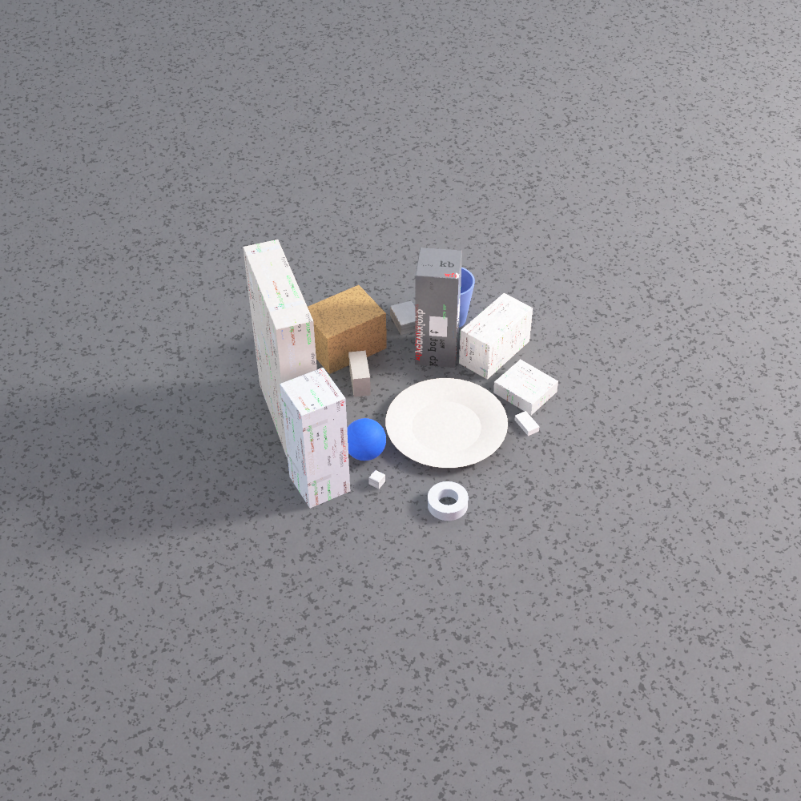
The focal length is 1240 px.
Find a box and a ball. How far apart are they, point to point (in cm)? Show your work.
Box: at (495, 336), depth ≈ 203.6 cm
Ball: at (365, 439), depth ≈ 190.6 cm
Difference in the image plane ≈ 26.7 cm
Depth difference = 203.6 − 190.6 = 13.0 cm
Total distance = √(difference in the image plane² + depth difference²) = √(26.7² + 13.0²) = 29.7 cm
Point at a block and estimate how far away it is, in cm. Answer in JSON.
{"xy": [526, 423], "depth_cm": 199.3}
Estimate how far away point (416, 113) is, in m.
2.626
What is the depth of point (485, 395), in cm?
203.1
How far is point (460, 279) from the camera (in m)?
2.013
